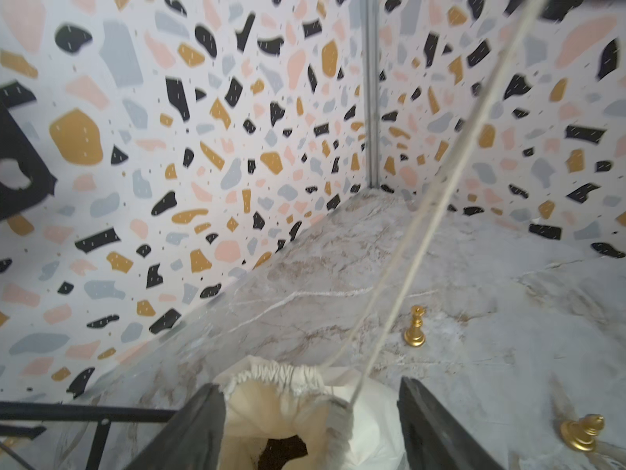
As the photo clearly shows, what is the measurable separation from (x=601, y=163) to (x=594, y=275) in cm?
19.2

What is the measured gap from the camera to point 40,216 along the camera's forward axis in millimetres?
356

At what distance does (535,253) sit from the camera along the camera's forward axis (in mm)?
514

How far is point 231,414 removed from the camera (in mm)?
120

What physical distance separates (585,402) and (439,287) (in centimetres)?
21.8

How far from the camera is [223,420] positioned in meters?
0.091

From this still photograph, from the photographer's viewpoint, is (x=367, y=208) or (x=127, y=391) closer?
(x=127, y=391)

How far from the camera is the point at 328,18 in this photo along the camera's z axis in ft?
1.895

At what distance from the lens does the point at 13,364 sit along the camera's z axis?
379 millimetres

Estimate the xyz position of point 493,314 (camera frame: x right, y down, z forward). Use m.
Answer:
(0.293, 0.122, 0.426)

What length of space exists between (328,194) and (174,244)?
414 mm

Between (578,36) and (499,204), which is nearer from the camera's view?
(578,36)

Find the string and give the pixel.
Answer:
[448,162]

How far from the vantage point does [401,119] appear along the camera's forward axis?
2.345 ft

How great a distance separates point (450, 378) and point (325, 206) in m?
0.500

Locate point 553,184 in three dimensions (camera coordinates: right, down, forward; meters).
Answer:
(0.496, -0.097, 0.548)

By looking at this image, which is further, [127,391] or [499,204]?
[499,204]

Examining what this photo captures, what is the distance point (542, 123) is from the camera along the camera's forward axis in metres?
0.520
